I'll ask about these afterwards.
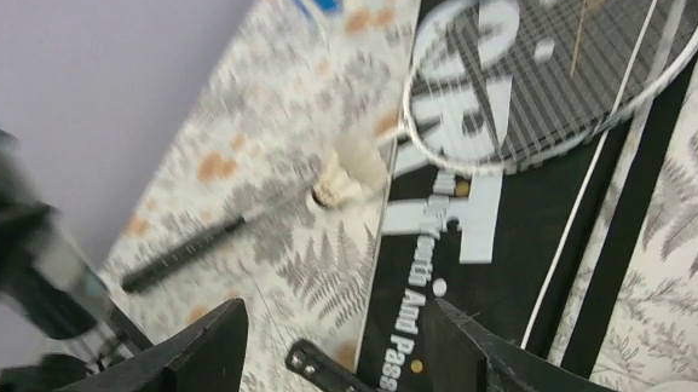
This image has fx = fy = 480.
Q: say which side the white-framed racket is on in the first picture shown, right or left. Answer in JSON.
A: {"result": "right"}
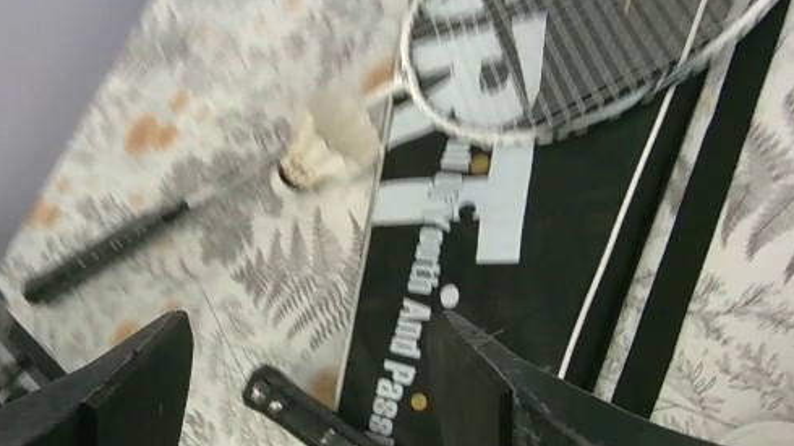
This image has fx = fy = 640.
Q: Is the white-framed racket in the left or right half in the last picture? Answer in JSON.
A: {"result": "right"}
